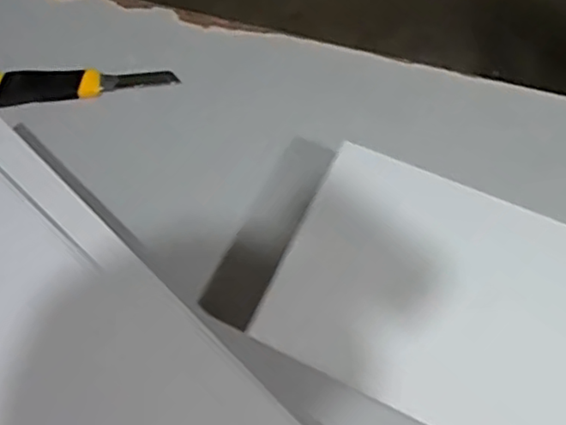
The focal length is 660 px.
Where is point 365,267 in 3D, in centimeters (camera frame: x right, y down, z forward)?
(6.5, 4.4, 55.0)

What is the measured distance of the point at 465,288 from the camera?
21.81 inches

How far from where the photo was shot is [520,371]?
55.3 cm

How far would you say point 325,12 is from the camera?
2193 millimetres

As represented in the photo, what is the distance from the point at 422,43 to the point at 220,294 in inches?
71.14

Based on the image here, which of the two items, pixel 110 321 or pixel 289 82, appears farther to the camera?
pixel 289 82

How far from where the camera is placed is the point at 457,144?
29.08 inches

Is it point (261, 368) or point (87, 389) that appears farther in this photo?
point (261, 368)

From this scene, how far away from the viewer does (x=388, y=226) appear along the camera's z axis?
1.810 ft

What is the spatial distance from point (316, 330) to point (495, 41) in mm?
1898

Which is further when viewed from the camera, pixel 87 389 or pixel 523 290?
pixel 523 290

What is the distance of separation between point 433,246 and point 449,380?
105 mm

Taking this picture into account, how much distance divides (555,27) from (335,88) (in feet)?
5.585

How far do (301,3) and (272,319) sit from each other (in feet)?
5.928

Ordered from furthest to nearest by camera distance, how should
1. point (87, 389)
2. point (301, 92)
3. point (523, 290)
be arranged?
point (301, 92) > point (523, 290) > point (87, 389)

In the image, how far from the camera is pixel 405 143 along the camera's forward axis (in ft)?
2.422

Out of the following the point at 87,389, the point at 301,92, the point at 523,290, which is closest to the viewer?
the point at 87,389

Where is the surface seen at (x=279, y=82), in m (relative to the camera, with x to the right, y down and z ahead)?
(-0.006, -0.141, 0.717)

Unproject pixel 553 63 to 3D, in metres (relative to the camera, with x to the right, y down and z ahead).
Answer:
(0.819, -0.462, 2.145)

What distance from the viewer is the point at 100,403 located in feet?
1.665

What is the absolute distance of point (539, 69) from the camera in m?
2.175

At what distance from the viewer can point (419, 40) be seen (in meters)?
2.225

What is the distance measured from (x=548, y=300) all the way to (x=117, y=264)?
34.7cm
